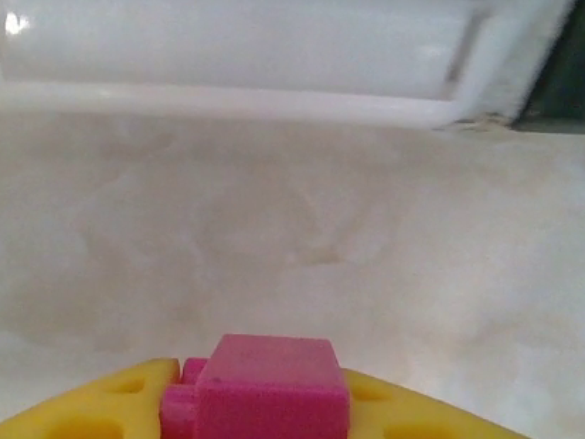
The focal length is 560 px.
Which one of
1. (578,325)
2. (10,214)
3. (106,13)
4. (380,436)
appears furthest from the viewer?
(578,325)

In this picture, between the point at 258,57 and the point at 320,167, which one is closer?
the point at 258,57

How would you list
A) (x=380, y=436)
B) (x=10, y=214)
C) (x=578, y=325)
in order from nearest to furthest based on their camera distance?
(x=380, y=436), (x=10, y=214), (x=578, y=325)

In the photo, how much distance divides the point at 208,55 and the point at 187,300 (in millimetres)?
62

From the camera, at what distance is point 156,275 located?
0.451 feet

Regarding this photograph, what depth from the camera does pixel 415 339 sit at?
0.146 meters

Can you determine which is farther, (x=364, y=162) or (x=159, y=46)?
(x=364, y=162)

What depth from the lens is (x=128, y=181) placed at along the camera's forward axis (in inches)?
5.44

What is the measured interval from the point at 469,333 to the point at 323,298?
39mm

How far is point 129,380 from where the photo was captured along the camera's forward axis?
0.277ft

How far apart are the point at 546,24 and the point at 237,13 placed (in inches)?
2.25

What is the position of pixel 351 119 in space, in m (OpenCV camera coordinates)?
(0.012, -0.021, 0.117)

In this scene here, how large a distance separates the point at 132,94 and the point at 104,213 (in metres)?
0.041

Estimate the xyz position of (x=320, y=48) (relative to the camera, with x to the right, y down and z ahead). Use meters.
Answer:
(0.005, -0.033, 0.106)

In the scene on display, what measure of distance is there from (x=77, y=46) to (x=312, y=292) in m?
0.080

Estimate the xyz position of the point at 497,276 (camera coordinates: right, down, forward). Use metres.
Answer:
(0.053, 0.015, 0.151)

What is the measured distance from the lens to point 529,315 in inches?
5.97

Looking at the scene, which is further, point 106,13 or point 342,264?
point 342,264

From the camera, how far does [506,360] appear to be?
0.150m

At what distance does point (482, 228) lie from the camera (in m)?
0.152

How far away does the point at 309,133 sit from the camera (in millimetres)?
146

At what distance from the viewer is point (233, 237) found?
14.1 cm
